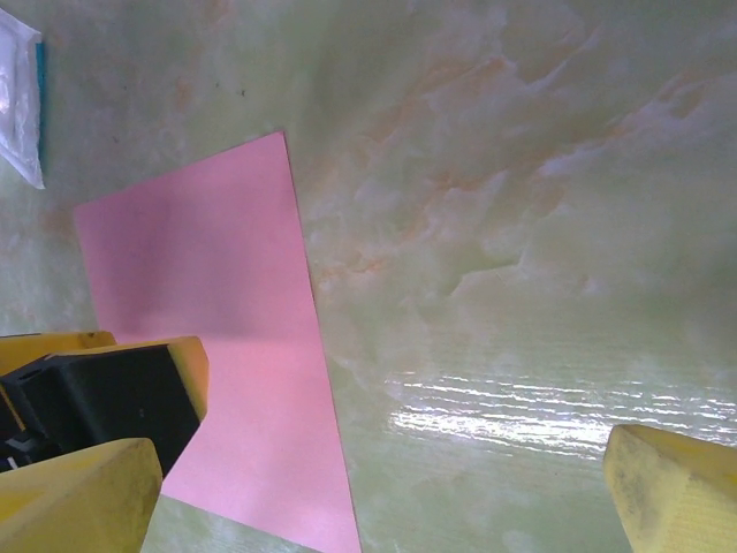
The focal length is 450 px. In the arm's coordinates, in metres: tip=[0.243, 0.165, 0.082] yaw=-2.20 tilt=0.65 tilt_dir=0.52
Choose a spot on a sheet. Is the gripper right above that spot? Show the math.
Sheet: at (218, 323)
Where the gripper would land: (498, 353)
Gap right in the picture ≈ -0.145 m
Gap up in the picture ≈ -0.009 m (measured parallel to the ground, though from here the point appears above the landing spot)
Picture right, in the arm's axes = (cos(yaw), sin(yaw)) = (cos(-2.20), sin(-2.20)) = (-0.589, -0.808)
Picture up, in the arm's axes = (-sin(yaw), cos(yaw)) = (0.808, -0.589)
Move = gap right · picture right + gap up · picture up = -0.145 · (-0.589, -0.808) + (-0.009) · (0.808, -0.589) = (0.078, 0.122) m
Goal = tip + move = (0.243, 0.165) + (0.078, 0.122) = (0.321, 0.287) m
Length of the move = √(0.078² + 0.122²) = 0.145 m
Lined up (within 0.02 m)? 0.145 ≥ 0.02, so no
